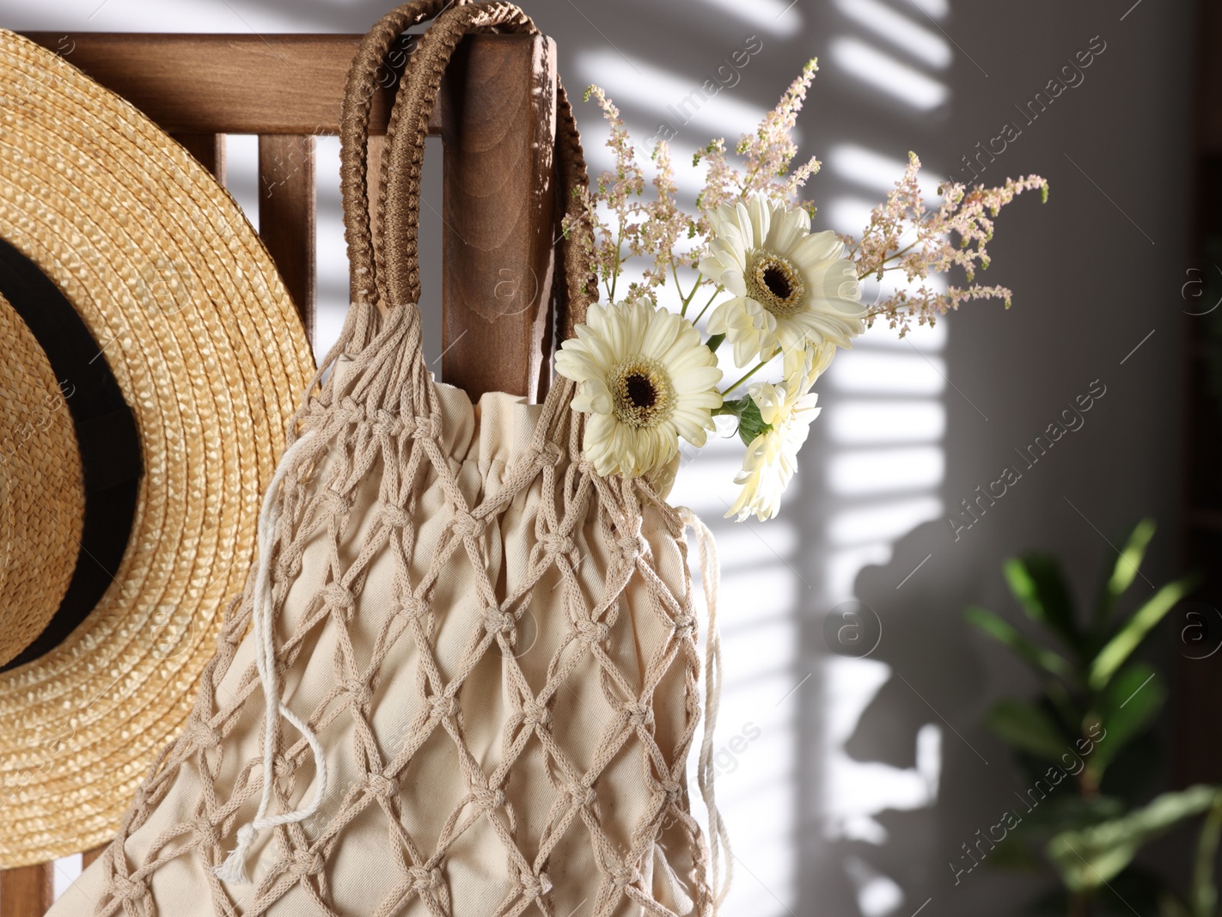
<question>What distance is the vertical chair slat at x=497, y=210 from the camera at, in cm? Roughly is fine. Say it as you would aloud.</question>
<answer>Seventy-three centimetres</answer>
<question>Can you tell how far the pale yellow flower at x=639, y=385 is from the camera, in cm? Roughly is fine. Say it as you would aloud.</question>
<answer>Sixty-seven centimetres</answer>
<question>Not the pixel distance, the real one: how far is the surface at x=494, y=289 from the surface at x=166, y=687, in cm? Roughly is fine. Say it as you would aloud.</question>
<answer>Thirty-three centimetres</answer>
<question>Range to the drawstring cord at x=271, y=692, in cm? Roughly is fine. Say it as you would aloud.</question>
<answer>Sixty-six centimetres</answer>
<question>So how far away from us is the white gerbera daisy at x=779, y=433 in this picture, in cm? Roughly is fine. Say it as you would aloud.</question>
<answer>Seventy-one centimetres</answer>
